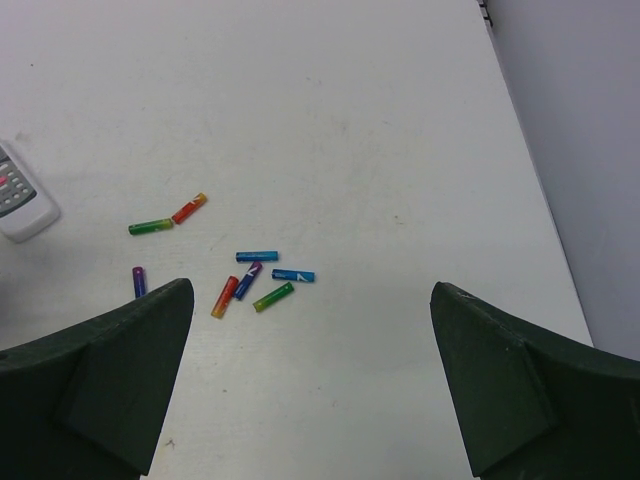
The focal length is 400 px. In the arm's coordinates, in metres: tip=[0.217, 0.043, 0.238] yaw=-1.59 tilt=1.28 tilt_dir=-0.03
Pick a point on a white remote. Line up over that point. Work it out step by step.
White remote: at (27, 210)
Spot straight below the gripper: (300, 361)
Gap right in the image ~ -0.285 m
Gap up in the image ~ 0.144 m
Image right, in the arm's axes = (cos(yaw), sin(yaw)) = (cos(-1.59), sin(-1.59)) = (-0.019, -1.000)
Image up, in the arm's axes = (-sin(yaw), cos(yaw)) = (1.000, -0.019)
Move = gap right * image right + gap up * image up = -0.285 * (-0.019, -1.000) + 0.144 * (1.000, -0.019) = (0.149, 0.282) m
New position = tip + move = (0.217, 0.043) + (0.149, 0.282) = (0.366, 0.325) m
Length of the move = sqrt(0.149**2 + 0.282**2) = 0.319 m
Lined up to begin with (within 0.02 m)? 0.319 >= 0.02, so no
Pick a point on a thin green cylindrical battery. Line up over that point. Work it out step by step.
Thin green cylindrical battery: at (278, 294)
Spot straight below the gripper: (300, 361)
Gap right in the image ~ -0.023 m
Gap up in the image ~ 0.064 m
Image right, in the arm's axes = (cos(yaw), sin(yaw)) = (cos(-1.59), sin(-1.59)) = (-0.019, -1.000)
Image up, in the arm's axes = (-sin(yaw), cos(yaw)) = (1.000, -0.019)
Move = gap right * image right + gap up * image up = -0.023 * (-0.019, -1.000) + 0.064 * (1.000, -0.019) = (0.064, 0.022) m
New position = tip + move = (0.217, 0.043) + (0.064, 0.022) = (0.281, 0.065) m
Length of the move = sqrt(0.064**2 + 0.022**2) = 0.068 m
Lined up to begin with (within 0.02 m)? 0.068 >= 0.02, so no
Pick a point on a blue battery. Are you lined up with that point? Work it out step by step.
Blue battery: at (294, 275)
Spot straight below the gripper: (300, 361)
Gap right in the image ~ -0.008 m
Gap up in the image ~ 0.084 m
Image right, in the arm's axes = (cos(yaw), sin(yaw)) = (cos(-1.59), sin(-1.59)) = (-0.019, -1.000)
Image up, in the arm's axes = (-sin(yaw), cos(yaw)) = (1.000, -0.019)
Move = gap right * image right + gap up * image up = -0.008 * (-0.019, -1.000) + 0.084 * (1.000, -0.019) = (0.084, 0.006) m
New position = tip + move = (0.217, 0.043) + (0.084, 0.006) = (0.301, 0.049) m
Length of the move = sqrt(0.084**2 + 0.006**2) = 0.084 m
Lined up (within 0.02 m)? 0.084 >= 0.02, so no
